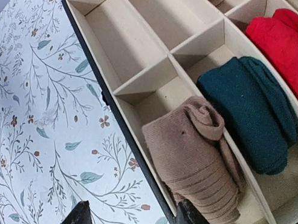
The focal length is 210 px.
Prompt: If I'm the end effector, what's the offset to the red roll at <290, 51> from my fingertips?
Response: right: 11.6 cm, then up: 7.3 cm, then forward: 6.0 cm

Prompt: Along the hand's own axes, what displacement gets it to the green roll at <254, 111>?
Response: right: 8.2 cm, then up: 3.1 cm, then forward: 4.6 cm

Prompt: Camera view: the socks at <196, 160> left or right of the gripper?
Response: right

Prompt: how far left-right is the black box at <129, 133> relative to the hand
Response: left: 0.2 cm

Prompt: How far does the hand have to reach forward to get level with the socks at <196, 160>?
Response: 3.8 cm

